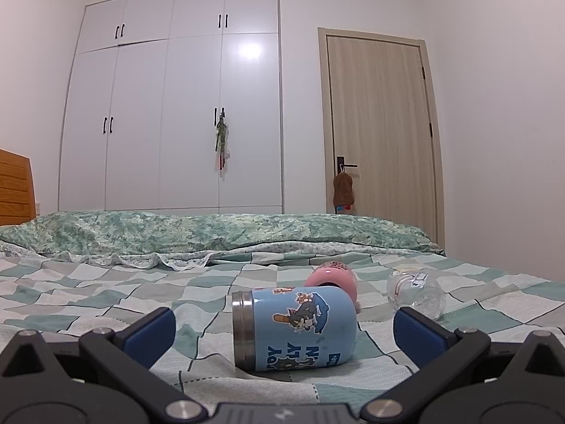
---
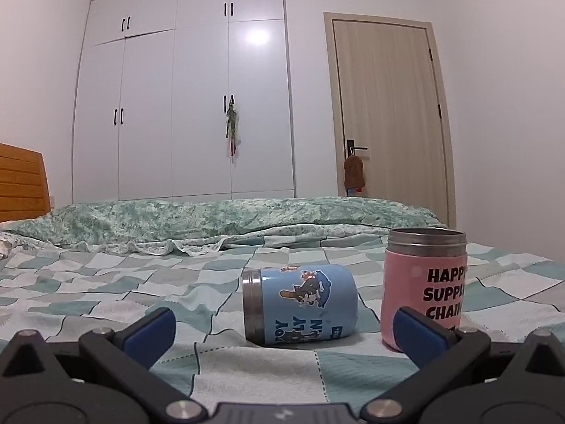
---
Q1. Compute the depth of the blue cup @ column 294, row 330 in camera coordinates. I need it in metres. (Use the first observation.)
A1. 0.294 metres

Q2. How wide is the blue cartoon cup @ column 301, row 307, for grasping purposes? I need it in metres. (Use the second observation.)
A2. 0.078 metres

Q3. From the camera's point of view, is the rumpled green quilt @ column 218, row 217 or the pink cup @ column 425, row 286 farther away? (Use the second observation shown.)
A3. The rumpled green quilt

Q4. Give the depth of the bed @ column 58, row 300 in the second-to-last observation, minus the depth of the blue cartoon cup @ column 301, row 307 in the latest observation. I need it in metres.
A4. 0.213 metres

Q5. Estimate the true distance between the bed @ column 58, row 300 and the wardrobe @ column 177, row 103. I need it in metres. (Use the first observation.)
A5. 2.045 metres

